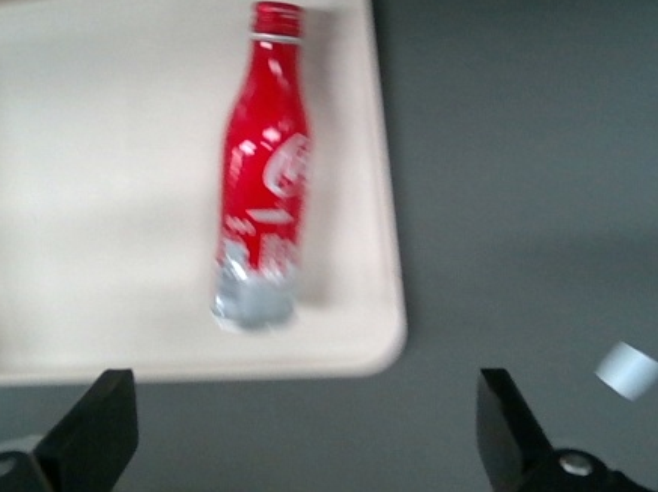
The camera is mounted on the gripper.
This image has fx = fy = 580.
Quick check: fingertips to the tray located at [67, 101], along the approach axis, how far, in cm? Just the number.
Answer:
24
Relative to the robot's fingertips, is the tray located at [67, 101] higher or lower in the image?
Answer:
higher
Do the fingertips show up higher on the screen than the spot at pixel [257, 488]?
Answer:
yes
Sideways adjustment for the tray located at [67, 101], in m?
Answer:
0.17 left
